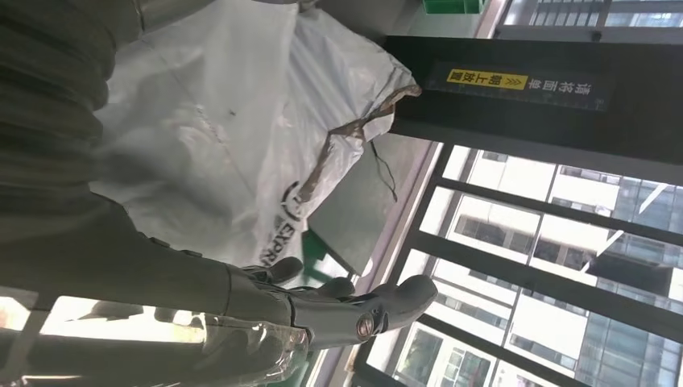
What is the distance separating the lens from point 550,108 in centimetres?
38.9

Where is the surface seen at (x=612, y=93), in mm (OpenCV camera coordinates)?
(292, -113, 368)

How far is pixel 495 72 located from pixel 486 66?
0.02 m

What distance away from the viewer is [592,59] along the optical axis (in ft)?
1.29

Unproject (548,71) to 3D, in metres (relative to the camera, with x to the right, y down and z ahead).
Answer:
(0.248, -0.151, 0.410)

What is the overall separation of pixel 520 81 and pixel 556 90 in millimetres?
42

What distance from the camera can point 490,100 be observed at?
42.2 centimetres

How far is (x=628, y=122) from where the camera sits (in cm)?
34.9

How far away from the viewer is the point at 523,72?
1.385ft

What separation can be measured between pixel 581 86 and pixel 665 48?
8.2 cm

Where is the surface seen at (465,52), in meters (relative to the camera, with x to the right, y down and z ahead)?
(0.171, -0.199, 0.469)

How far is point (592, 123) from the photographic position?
363 mm

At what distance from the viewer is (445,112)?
0.44m

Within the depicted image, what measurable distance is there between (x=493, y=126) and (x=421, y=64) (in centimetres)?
14.7

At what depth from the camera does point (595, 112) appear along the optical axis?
1.203 feet

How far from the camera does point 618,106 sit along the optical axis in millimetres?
359
